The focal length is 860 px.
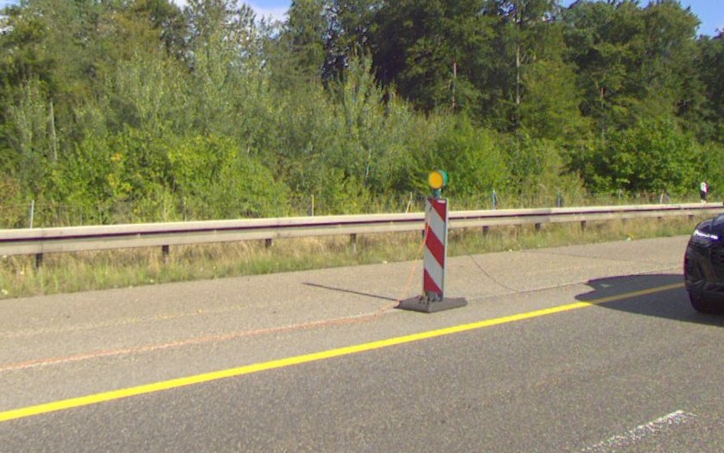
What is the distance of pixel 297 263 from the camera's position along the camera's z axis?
12978mm

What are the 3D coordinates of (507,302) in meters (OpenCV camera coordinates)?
(1.62, 0.82, 10.17)

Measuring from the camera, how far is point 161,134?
2639 cm

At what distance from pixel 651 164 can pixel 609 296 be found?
31697 millimetres

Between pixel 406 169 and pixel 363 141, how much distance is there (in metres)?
2.24

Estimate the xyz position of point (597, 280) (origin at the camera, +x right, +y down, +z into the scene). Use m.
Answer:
(3.14, 0.68, 12.29)

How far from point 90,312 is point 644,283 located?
743 cm

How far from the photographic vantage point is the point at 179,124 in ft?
97.7

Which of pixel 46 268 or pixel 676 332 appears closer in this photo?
pixel 676 332

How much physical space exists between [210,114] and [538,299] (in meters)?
21.6

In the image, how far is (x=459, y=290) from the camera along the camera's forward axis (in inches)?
408

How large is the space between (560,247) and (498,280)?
18.7 ft

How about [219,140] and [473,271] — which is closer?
[473,271]

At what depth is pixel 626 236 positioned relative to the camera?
67.9ft

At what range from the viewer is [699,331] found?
875 cm

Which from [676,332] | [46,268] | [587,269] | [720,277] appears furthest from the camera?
[587,269]

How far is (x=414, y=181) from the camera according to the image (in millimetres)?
29443

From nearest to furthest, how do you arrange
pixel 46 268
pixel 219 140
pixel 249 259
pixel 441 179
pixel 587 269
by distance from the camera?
pixel 46 268 < pixel 249 259 < pixel 587 269 < pixel 219 140 < pixel 441 179

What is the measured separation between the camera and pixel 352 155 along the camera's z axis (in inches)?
1443

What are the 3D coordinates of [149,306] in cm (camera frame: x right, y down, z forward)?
(-227, 83, 899)

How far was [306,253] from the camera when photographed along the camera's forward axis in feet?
44.2

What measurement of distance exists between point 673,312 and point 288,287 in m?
4.32
